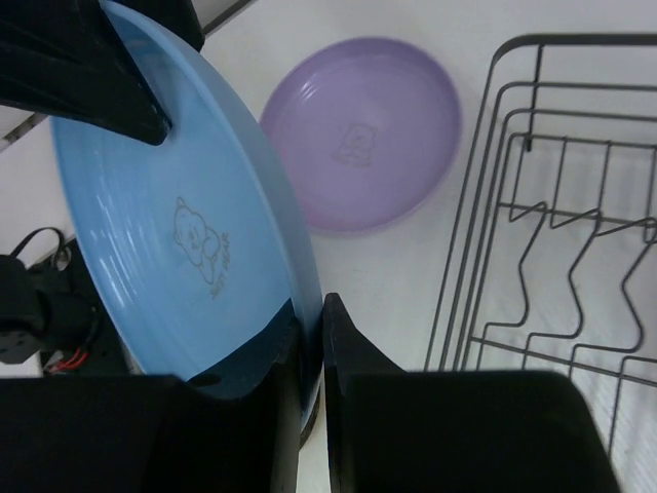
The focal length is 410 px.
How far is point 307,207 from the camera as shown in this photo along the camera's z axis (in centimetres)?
39.2

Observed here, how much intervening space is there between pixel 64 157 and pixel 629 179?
0.39 metres

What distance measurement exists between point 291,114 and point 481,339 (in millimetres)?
281

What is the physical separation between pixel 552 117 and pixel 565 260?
0.408 ft

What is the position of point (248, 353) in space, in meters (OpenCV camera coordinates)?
(-0.018, 0.023, 0.090)

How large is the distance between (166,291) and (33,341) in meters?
0.26

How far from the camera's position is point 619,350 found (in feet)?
0.96

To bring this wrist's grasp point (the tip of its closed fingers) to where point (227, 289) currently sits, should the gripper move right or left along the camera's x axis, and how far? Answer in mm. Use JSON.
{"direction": "left", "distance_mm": 41}

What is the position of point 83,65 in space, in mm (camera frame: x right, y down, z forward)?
(-85, -63, 137)

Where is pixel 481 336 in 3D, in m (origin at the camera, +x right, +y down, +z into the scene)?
(0.122, 0.070, 0.327)

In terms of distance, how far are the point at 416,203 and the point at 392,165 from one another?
45mm

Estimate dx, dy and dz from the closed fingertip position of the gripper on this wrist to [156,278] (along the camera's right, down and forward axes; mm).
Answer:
(-86, -4, 62)

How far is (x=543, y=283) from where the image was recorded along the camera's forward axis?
0.32m

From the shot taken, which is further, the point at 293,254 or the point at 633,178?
the point at 633,178

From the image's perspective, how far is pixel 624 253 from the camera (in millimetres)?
306

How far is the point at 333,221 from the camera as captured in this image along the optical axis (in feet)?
1.26

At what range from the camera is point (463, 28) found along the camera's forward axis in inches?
15.23

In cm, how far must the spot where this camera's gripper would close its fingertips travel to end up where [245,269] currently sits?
3.6

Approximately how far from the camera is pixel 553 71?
0.35m

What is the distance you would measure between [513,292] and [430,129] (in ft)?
0.53

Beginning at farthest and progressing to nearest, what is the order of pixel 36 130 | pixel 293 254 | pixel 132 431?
pixel 36 130
pixel 293 254
pixel 132 431

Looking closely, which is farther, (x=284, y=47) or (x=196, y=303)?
(x=284, y=47)

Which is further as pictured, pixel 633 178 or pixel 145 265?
pixel 633 178

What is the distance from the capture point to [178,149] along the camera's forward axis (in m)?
0.17

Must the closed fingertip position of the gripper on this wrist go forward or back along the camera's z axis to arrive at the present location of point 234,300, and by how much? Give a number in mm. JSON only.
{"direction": "forward", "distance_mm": 29}

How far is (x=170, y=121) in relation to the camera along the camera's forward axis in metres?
0.16

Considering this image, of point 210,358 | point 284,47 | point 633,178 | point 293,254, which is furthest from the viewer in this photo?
point 284,47
